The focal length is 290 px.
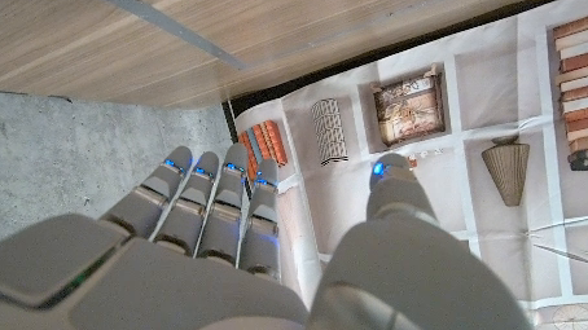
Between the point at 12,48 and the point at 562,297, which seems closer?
the point at 12,48

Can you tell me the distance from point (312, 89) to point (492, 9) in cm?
34.6

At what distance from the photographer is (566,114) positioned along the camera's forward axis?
61.9 cm

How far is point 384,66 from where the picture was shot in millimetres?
648

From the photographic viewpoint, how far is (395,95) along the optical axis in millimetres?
655

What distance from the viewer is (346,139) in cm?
67.4

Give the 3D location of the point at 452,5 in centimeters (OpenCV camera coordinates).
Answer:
(23.9, -22.3, 49.4)

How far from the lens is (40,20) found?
20.2 centimetres

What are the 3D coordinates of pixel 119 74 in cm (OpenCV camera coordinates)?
(-22.4, -10.7, 35.2)

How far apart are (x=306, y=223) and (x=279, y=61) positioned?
14.94 inches

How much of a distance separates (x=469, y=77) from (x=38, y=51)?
0.702m

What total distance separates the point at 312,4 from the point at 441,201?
0.522m

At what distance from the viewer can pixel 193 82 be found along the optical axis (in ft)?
1.595

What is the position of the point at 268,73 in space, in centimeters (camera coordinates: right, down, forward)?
(-5.3, -16.6, 57.9)

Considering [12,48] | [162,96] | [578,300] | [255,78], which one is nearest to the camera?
[12,48]

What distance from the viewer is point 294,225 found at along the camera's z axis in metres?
0.743

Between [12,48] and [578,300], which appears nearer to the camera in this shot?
[12,48]

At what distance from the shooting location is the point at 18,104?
0.318 m

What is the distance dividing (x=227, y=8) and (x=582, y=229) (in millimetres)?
769

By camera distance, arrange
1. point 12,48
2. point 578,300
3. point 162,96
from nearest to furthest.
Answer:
point 12,48 → point 162,96 → point 578,300

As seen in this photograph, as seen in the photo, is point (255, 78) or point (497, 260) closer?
point (255, 78)

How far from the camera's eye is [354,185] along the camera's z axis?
678mm

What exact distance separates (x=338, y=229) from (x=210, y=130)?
43.4 centimetres
